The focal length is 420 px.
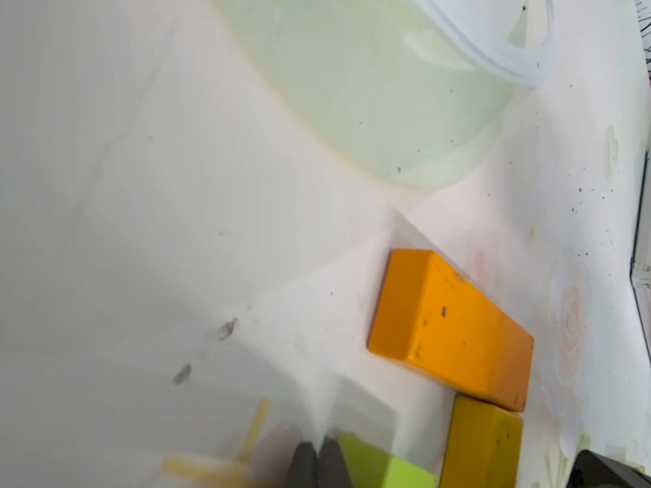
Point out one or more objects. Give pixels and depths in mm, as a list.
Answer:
- darker yellow block [483,464]: 141 mm

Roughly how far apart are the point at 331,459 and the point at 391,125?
82 millimetres

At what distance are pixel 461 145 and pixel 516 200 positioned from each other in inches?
2.19

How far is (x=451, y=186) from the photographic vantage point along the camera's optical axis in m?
0.146

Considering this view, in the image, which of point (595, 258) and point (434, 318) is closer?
point (434, 318)

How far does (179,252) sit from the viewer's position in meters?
0.075

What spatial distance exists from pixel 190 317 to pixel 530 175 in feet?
0.591

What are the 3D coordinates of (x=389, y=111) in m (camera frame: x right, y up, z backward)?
(0.018, 0.035, -0.119)

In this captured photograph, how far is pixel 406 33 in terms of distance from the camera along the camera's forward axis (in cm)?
12.4

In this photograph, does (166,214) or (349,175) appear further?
(349,175)

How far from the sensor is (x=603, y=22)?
0.307m

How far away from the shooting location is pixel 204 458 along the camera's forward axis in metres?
0.080

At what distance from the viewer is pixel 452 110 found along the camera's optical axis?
0.475ft

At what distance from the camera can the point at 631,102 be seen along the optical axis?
38.6 cm

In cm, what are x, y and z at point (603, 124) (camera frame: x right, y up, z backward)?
(20.6, 8.4, -31.0)

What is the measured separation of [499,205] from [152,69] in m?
0.146

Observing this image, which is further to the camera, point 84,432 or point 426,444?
point 426,444

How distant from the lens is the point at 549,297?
0.224m
